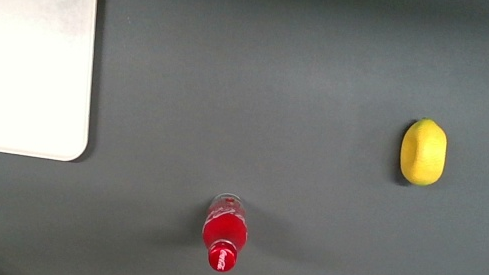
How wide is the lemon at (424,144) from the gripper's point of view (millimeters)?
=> 54 millimeters wide.
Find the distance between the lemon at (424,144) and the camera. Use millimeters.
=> I'd say 482 millimeters.
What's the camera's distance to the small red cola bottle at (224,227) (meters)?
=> Looks like 0.42 meters.
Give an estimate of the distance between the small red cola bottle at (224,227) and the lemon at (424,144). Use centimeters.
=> 28 centimeters
